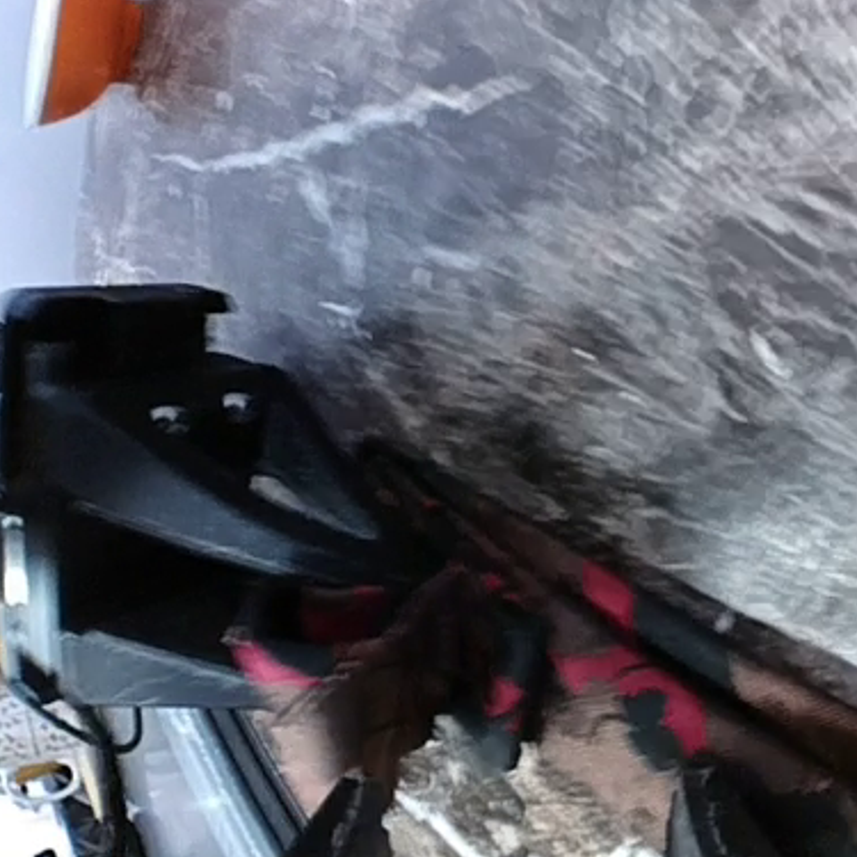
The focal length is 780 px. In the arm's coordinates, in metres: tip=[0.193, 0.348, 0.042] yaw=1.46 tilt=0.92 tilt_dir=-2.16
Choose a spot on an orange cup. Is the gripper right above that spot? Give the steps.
Orange cup: at (85, 21)
Going straight down, the gripper lands at: (655, 747)
Offset right in the picture ≈ -0.367 m
Offset up in the picture ≈ 0.250 m
Picture right, in the arm's axes = (cos(yaw), sin(yaw)) = (cos(1.46), sin(1.46)) = (0.111, 0.994)
Picture up, in the arm's axes = (-sin(yaw), cos(yaw)) = (-0.994, 0.111)
Move = offset right · picture right + offset up · picture up = -0.367 · (0.111, 0.994) + 0.250 · (-0.994, 0.111) = (-0.289, -0.337) m
New position = tip + move = (0.193, 0.348) + (-0.289, -0.337) = (-0.096, 0.011) m
Length of the move = √((-0.289)² + (-0.337)²) = 0.444 m
Lined up (within 0.02 m)? 0.444 ≥ 0.02, so no
